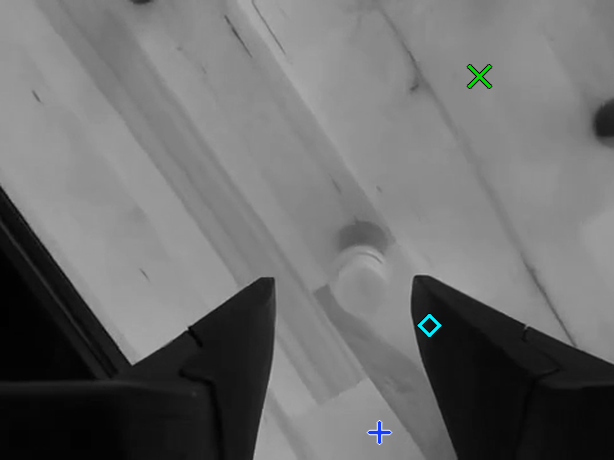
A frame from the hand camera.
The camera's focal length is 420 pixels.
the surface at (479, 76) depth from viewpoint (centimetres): 16
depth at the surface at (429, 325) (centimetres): 10
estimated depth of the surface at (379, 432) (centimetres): 19
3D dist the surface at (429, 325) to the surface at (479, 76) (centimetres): 11
